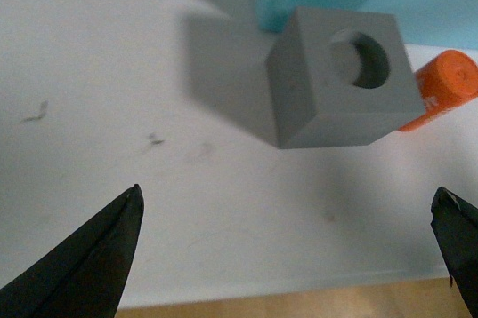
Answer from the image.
When passing the cube at pixel (344,89) over to the orange cylinder at pixel (450,80), does the object travel rightward in the photo?
a) no
b) yes
b)
If someone said the cube at pixel (344,89) is to the right of the orange cylinder at pixel (450,80) in this photo, would they be wrong?
a) yes
b) no
a)
